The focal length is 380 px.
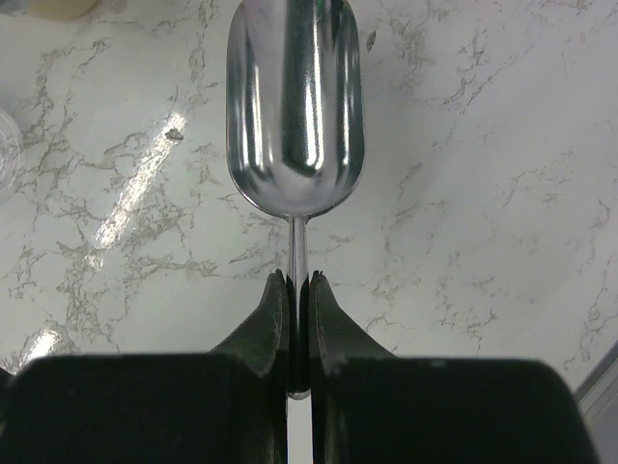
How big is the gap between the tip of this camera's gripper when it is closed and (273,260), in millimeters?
131

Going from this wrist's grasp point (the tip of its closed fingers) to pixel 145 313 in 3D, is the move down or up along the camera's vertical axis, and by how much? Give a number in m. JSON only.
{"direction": "down", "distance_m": 0.040}

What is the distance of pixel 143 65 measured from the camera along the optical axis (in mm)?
261

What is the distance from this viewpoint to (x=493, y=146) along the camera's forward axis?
26.4 centimetres

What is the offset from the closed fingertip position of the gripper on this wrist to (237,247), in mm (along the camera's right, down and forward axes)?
(-50, -10, 128)

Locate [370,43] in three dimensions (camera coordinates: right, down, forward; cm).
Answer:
(4.3, -12.9, 25.7)

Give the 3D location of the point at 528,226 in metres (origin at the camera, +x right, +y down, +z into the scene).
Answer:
(0.160, -0.005, 0.271)

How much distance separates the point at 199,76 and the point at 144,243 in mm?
126

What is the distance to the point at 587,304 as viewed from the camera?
278 mm

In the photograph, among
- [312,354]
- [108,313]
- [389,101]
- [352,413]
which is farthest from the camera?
[108,313]

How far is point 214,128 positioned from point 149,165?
0.180 ft

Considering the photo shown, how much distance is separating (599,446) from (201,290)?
33.6 cm

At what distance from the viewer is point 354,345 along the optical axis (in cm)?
8.1

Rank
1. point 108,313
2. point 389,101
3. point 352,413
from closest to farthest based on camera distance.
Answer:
1. point 352,413
2. point 389,101
3. point 108,313

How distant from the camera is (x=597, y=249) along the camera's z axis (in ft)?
0.90

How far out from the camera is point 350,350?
79mm

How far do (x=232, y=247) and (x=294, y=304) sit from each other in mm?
168

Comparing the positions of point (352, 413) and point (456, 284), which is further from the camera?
point (456, 284)

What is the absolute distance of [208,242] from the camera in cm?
27.7

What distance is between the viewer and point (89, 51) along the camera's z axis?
261 mm

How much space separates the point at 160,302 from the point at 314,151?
8.08 inches

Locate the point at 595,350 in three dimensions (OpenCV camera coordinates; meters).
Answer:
(0.218, 0.089, 0.283)

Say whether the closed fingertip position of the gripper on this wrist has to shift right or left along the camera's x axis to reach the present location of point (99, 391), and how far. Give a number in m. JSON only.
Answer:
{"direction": "left", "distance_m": 0.016}

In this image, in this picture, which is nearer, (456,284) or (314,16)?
(314,16)

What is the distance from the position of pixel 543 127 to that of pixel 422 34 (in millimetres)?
106

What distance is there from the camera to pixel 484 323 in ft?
0.92

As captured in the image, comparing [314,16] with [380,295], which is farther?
[380,295]
